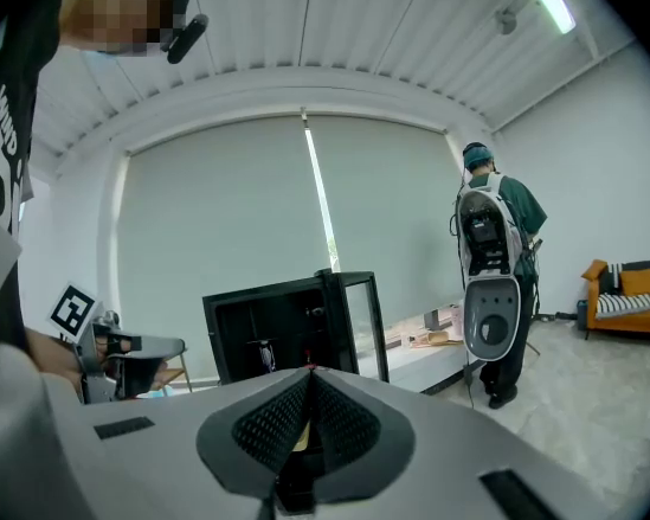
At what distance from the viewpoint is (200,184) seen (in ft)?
3.79

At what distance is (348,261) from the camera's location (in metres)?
1.29

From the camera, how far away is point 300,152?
4.422 ft

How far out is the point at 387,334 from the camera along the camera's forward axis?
1313 millimetres

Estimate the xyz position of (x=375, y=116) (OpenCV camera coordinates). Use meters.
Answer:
(0.527, -1.465, 1.552)

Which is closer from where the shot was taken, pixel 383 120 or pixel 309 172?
pixel 309 172

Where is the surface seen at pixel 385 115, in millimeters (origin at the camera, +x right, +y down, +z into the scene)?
(630, -1495, 1552)

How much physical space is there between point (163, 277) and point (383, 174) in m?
1.93

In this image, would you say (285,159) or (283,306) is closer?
(283,306)

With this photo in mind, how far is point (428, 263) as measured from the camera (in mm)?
1439

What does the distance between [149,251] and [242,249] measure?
758mm

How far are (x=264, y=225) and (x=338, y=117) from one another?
1.27 m

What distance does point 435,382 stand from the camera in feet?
3.50

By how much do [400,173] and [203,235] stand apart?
172.3 cm

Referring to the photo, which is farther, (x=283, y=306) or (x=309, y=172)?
(x=309, y=172)

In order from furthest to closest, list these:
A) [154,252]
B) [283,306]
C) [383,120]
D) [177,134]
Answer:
[383,120], [177,134], [154,252], [283,306]

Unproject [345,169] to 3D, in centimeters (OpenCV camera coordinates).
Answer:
(16.9, -74.1, 140.1)

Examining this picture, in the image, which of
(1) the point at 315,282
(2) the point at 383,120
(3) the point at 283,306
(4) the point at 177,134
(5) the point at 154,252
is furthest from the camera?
(2) the point at 383,120

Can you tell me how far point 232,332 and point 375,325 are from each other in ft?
1.89

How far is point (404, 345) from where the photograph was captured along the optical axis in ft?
4.28

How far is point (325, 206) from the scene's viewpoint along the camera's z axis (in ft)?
4.32

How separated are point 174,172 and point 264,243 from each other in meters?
1.01

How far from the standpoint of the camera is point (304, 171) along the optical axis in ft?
4.37
